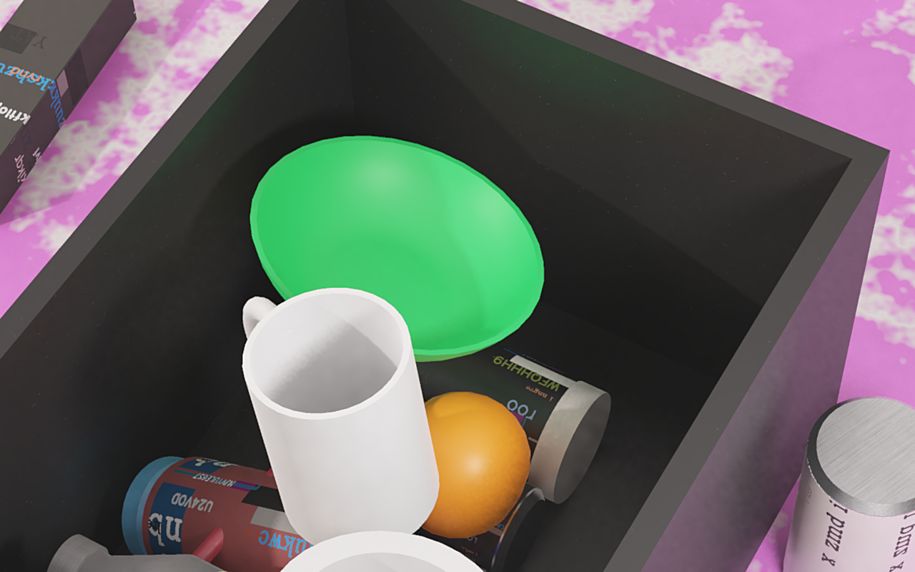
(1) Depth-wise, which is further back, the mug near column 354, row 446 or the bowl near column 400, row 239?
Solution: bowl
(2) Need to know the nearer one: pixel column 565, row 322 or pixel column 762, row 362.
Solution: pixel column 762, row 362
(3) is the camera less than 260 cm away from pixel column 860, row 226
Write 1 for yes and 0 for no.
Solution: 1
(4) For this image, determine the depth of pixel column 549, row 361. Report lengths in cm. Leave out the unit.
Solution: 121.8
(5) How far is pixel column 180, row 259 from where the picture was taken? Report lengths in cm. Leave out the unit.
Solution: 108.2
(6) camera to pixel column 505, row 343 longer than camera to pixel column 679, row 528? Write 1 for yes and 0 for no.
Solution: 1
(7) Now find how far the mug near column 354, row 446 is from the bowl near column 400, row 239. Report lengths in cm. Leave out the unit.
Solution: 19.5
